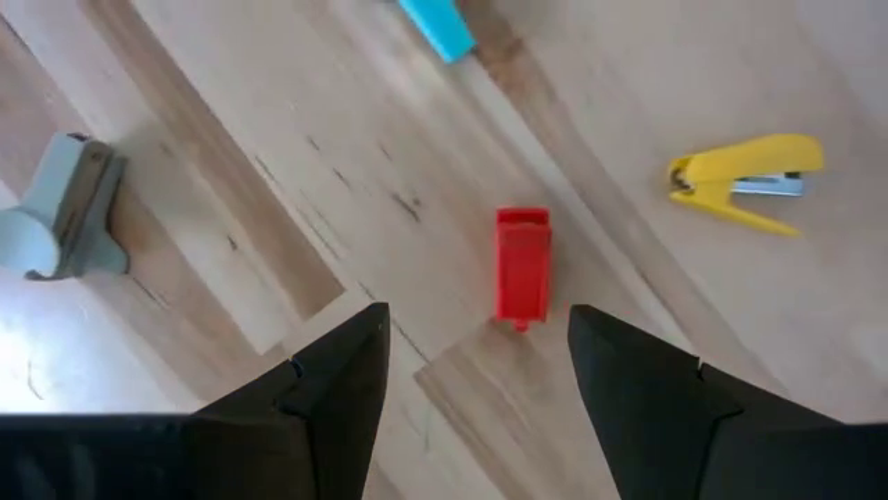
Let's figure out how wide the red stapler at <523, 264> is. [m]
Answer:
roughly 0.017 m
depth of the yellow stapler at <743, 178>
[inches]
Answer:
roughly 5.5 in
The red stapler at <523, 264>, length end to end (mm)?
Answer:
roughly 43 mm
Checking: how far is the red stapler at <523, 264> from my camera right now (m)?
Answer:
roughly 0.146 m
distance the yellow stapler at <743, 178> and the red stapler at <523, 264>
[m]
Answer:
roughly 0.073 m
